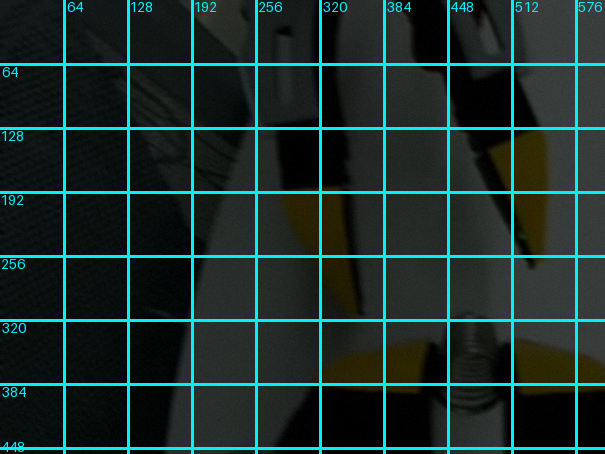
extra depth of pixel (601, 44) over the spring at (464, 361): 13.0 cm.
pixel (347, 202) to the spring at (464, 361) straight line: 7.0 cm.
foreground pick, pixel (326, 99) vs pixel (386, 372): Pixel (386, 372).
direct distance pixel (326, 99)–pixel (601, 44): 20.1 cm.
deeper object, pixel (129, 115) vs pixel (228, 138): Pixel (228, 138).
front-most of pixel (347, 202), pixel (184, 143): Pixel (347, 202).
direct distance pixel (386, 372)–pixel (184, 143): 23.2 cm.
